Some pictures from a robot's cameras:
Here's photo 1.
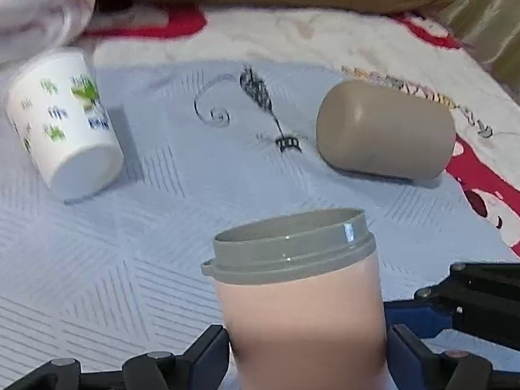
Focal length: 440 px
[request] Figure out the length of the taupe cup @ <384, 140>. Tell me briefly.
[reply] Approximately 4.7 inches.
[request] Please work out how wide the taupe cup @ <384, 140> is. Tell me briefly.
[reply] Best guess: 3.0 inches.
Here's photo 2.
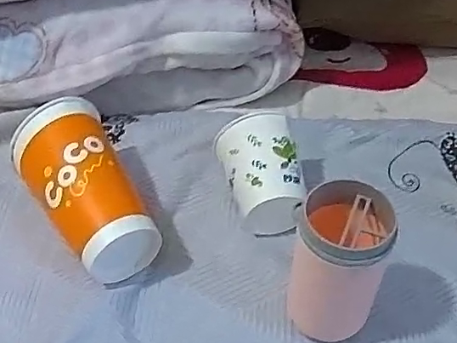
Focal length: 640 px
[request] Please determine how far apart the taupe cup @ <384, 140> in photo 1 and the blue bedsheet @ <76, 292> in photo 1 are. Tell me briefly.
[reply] Just about 9.8 inches.
